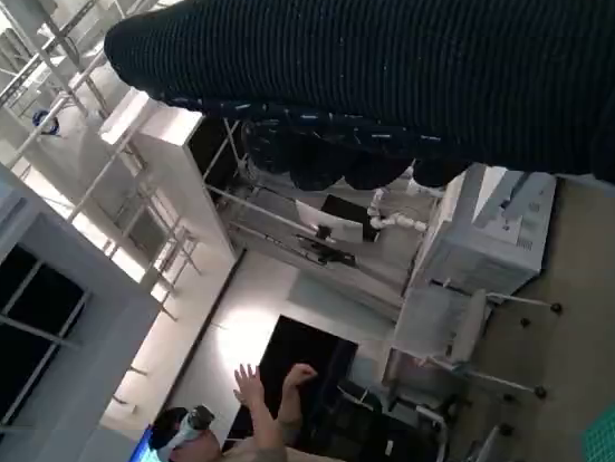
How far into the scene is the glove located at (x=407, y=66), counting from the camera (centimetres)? Maybe 6.9 cm.
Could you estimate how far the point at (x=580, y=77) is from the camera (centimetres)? I'd estimate 5.9 cm.
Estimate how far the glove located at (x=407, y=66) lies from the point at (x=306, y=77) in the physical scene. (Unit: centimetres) It's about 1.7 cm.
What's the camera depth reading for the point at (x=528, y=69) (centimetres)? I'd say 6.2 cm.
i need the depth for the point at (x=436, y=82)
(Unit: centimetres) It's 6.8 cm away.
